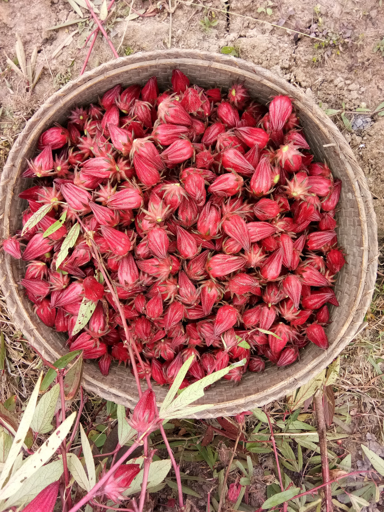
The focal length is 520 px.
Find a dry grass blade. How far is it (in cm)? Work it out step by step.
Pixel: (21, 55)
Endpoints: (17, 34), (25, 76)
Apparent span = √((25 − 17)² + (76 − 34)²) = 43 px
Real span ≈ 6.9 cm
Depth = focal length × real span / apparent span = 520 × 6.9 / 43 = 83.4 cm
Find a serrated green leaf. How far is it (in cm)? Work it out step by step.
Pixel: (194, 394)
Endpoints: (162, 417), (244, 359)
Apparent span = √((244 − 162)² + (417 − 359)²) = 100 px
Real span ≈ 9.5 cm
Depth = focal length × real span / apparent span = 520 × 9.5 / 100 = 49.4 cm
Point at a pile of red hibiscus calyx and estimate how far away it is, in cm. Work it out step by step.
Pixel: (182, 231)
Endpoints: (21, 195), (341, 267)
Apparent span = √((341 − 21)² + (267 − 195)²) = 328 px
Real span ≈ 43.6 cm
Depth = focal length × real span / apparent span = 520 × 43.6 / 328 = 69.1 cm
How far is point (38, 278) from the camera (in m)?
0.719
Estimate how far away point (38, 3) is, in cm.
84.5
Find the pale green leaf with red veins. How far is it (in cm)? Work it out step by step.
Pixel: (88, 457)
Endpoints: (80, 423), (93, 485)
Apparent span = √((93 − 80)² + (485 − 423)²) = 63 px
Real span ≈ 6.6 cm
Depth = focal length × real span / apparent span = 520 × 6.6 / 63 = 54.5 cm
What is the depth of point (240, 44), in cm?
82.3
